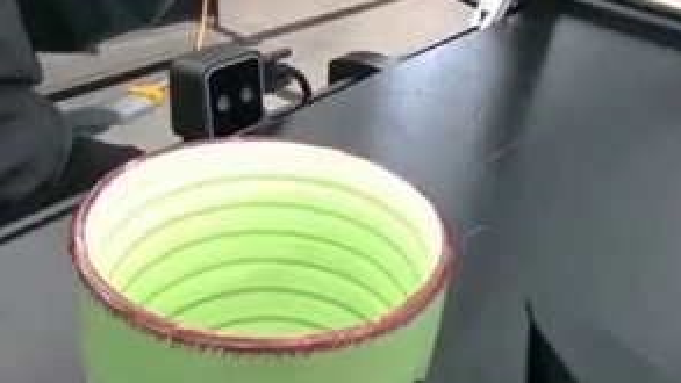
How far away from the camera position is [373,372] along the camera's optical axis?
163 millimetres

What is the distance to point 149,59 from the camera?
2.78 meters

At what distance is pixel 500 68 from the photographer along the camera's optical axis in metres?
0.58

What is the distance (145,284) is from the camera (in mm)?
203

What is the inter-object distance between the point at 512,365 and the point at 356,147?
14.90 inches

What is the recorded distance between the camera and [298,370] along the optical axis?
153 mm

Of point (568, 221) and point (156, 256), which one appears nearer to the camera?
point (156, 256)

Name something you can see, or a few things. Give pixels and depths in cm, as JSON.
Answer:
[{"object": "lime-green mug", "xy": [261, 307], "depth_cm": 23.5}]

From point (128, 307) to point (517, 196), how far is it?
295 millimetres

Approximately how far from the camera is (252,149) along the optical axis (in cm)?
21.7

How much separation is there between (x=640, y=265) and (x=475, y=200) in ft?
0.31

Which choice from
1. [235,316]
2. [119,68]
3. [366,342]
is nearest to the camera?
[366,342]

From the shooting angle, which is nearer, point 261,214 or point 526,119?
point 261,214

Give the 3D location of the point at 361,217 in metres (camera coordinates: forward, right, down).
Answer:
(0.213, 0.006, 0.007)

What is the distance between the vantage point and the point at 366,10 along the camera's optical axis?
11.118 ft

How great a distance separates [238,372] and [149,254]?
0.200 feet

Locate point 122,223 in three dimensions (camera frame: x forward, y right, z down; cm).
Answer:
(19.3, -5.3, 0.8)

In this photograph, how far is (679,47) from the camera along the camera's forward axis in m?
0.66
